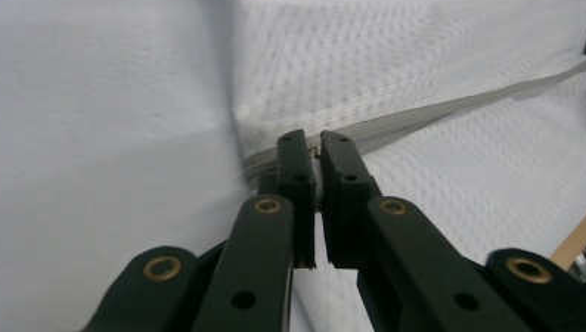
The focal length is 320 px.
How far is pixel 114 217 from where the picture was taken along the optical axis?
0.103 m

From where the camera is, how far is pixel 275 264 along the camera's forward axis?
0.198ft

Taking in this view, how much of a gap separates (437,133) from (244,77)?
0.126m

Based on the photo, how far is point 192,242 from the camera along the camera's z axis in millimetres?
114

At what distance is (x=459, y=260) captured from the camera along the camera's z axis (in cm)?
6.0

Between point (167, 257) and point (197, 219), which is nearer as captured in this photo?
point (167, 257)

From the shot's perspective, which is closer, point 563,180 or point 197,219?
point 197,219

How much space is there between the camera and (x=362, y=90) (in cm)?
16.9

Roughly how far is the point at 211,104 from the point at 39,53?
0.054 meters

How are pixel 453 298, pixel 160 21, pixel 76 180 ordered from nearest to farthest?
pixel 453 298 → pixel 76 180 → pixel 160 21

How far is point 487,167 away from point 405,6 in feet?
0.384

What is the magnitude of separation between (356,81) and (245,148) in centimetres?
8.0

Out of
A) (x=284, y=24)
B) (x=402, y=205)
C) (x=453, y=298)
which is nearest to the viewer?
(x=453, y=298)

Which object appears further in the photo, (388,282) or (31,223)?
(31,223)

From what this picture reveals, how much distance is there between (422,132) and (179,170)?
0.141 m

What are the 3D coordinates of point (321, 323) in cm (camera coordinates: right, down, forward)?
(1.2, 6.8, 13.7)

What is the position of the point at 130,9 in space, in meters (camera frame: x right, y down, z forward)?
(-0.059, -0.057, 0.115)

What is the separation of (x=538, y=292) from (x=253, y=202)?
59 mm

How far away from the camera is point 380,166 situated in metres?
0.165

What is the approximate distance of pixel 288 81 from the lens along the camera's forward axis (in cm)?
14.6

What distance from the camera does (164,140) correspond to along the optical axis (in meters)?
0.115

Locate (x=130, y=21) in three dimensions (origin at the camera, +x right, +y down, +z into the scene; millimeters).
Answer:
(-58, -52, 114)

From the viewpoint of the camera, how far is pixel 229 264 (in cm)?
6.0
